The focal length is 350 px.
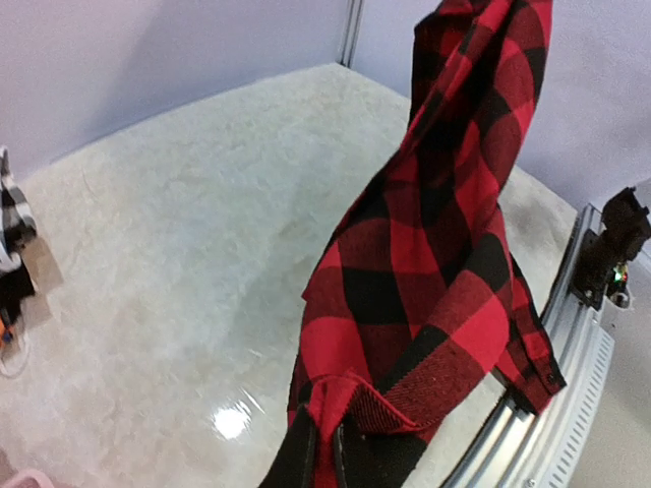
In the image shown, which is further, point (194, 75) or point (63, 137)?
point (194, 75)

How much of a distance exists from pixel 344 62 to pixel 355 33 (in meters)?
0.10

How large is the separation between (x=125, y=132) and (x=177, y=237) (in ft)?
0.95

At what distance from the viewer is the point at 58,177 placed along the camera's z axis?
44.2 centimetres

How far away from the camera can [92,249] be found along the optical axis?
1.214 feet

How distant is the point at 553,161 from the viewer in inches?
24.93

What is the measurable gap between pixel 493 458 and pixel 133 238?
48.5 centimetres

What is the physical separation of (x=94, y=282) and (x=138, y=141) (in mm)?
284

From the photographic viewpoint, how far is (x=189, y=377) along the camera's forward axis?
0.30 meters

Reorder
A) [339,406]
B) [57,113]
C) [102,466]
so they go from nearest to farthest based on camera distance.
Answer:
[339,406] < [102,466] < [57,113]

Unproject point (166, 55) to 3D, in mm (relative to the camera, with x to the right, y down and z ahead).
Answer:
(-291, -341, 534)

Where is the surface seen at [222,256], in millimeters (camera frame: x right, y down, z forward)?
(-119, 21, 396)

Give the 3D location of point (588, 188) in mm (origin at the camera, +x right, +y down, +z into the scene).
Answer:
(578, -110, 597)

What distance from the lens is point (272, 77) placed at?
0.74 metres

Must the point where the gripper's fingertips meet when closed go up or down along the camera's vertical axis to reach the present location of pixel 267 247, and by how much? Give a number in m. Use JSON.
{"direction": "up", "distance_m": 0.043}

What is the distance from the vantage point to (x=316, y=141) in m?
0.58

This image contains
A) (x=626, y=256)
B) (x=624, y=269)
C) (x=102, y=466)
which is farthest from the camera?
(x=624, y=269)

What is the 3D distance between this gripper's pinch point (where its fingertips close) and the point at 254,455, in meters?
0.23

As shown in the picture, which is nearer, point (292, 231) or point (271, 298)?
point (271, 298)

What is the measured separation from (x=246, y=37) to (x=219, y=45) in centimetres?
6.7

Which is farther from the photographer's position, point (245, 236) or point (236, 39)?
point (236, 39)

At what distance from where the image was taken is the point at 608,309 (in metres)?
0.42

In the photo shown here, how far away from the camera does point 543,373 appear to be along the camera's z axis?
0.33 m

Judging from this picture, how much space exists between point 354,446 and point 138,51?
2.143 feet

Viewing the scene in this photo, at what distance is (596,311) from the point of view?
417 mm

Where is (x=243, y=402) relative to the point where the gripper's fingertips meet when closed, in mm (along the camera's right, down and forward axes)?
(-75, 99, 200)

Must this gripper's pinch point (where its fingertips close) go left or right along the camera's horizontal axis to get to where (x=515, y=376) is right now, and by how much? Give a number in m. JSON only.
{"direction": "right", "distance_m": 0.215}
